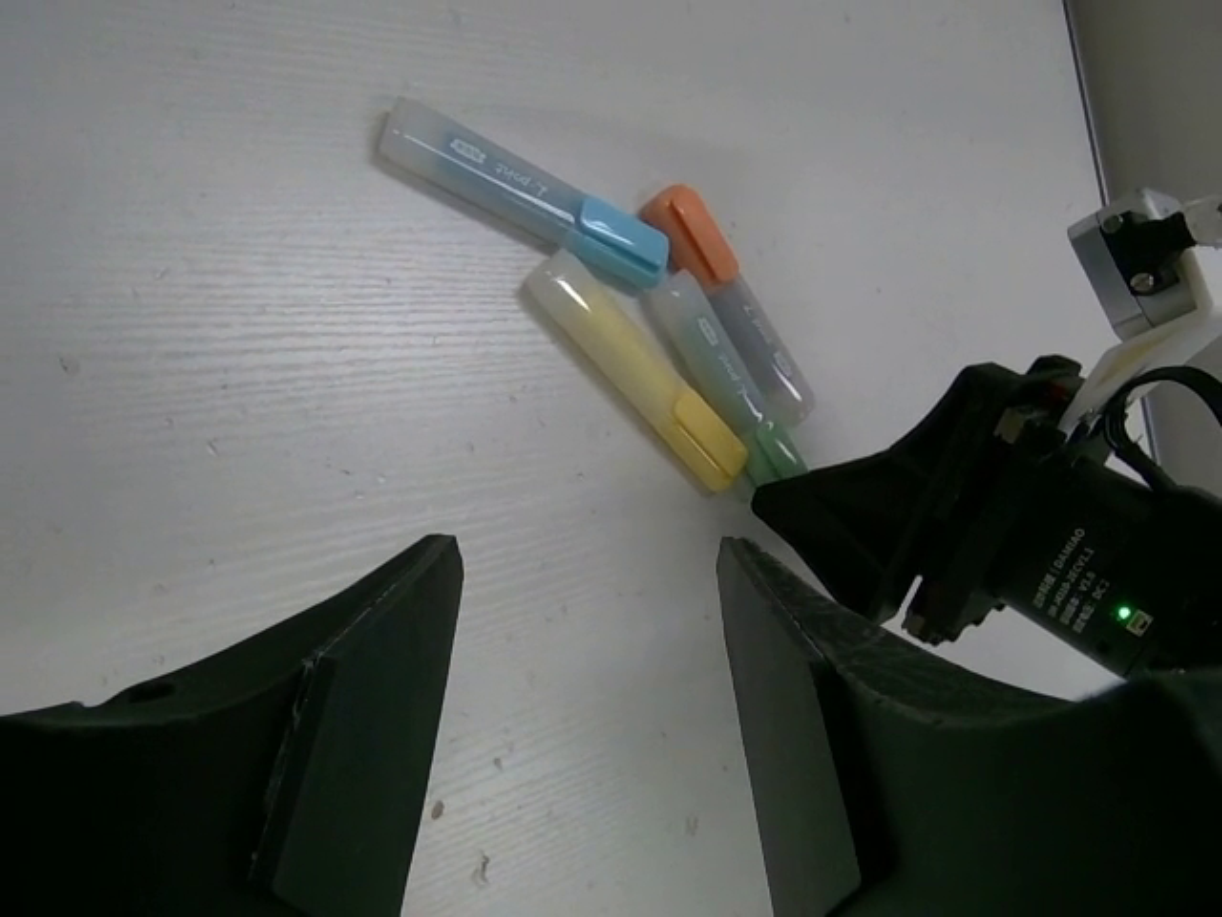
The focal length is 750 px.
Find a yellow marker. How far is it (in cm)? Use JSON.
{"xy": [579, 304], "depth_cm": 28.4}
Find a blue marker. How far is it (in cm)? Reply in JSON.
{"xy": [430, 144], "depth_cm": 25.8}
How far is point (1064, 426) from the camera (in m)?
0.226
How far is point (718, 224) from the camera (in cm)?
34.0
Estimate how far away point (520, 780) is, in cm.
26.2
